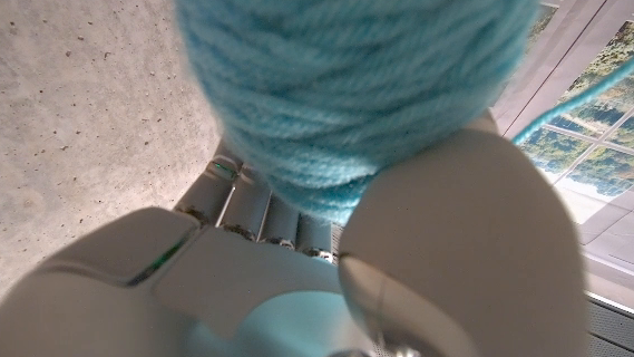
Measured in 3D, the distance from the spot at pixel (186, 170) to the spot at pixel (175, 147) is nine centimetres.
Measured in 3D, the distance from the spot at pixel (157, 115) to the spot at pixel (42, 30) is twenty-three centimetres.
Measured in 3D, the distance from the spot at pixel (587, 31) to the spot at pixel (600, 253) is fifty-seven centimetres.
The spot at pixel (155, 103) sits fifty-five centimetres from the camera.
Measured from the camera, the spot at pixel (600, 253) is seventy centimetres away.
The range from the camera to the spot at pixel (42, 30) is thirty-four centimetres.
The camera is separated from the spot at pixel (175, 147) by sixty-four centimetres.
